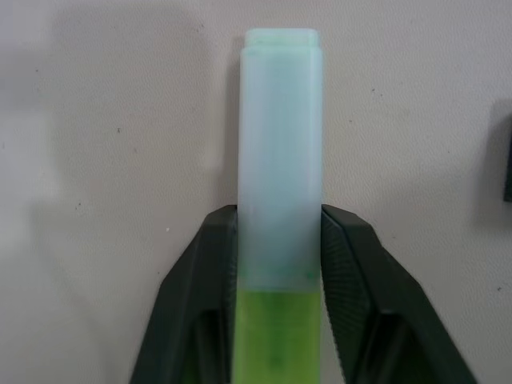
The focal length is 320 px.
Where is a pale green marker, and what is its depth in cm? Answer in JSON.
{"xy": [280, 159], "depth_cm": 9.4}
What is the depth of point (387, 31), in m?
0.10
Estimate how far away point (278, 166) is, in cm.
9.4
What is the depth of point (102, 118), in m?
0.11
